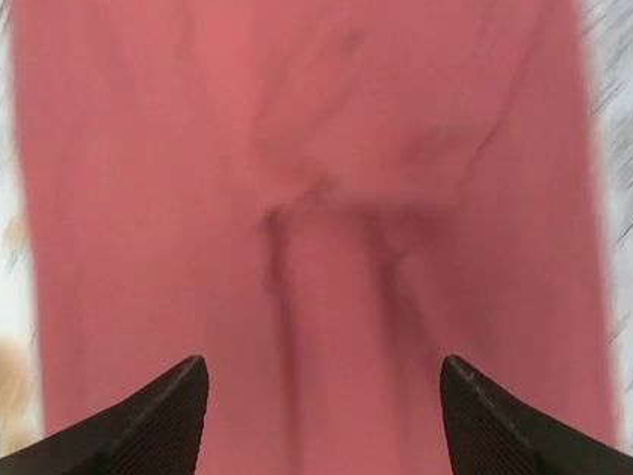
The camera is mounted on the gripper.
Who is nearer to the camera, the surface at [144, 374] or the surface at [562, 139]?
surface at [562, 139]
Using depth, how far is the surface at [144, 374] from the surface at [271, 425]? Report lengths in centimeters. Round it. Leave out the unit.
7
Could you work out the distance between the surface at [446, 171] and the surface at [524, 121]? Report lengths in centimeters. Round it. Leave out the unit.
4
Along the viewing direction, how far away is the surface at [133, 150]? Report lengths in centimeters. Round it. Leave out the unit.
28
